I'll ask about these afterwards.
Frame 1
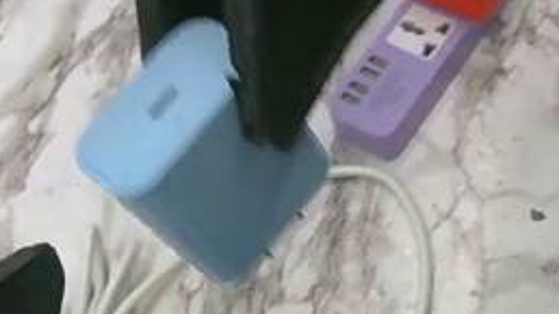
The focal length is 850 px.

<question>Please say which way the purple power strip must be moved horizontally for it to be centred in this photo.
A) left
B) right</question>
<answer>A) left</answer>
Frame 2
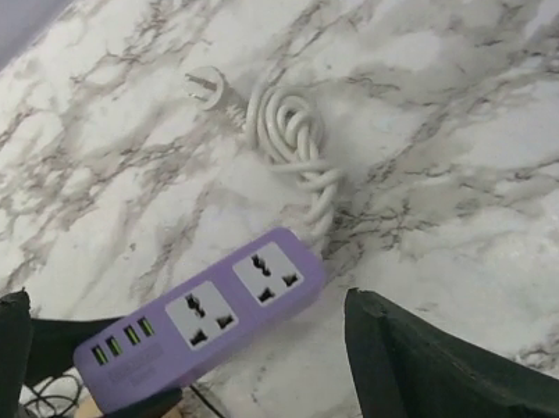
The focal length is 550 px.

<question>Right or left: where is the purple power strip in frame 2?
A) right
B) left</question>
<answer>B) left</answer>
